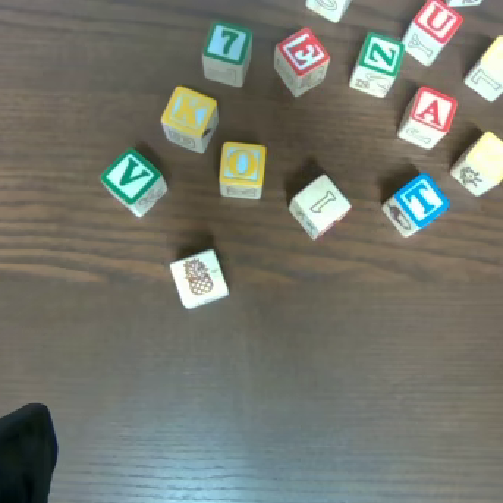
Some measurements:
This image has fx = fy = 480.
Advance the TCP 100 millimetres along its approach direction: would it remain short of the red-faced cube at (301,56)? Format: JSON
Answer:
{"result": true}
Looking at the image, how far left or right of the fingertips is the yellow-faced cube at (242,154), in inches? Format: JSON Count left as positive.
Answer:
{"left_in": 1.0}
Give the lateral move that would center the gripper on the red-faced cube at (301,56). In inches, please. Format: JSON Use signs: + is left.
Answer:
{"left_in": -0.6}
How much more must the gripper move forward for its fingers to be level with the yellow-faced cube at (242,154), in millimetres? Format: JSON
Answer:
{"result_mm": 255}
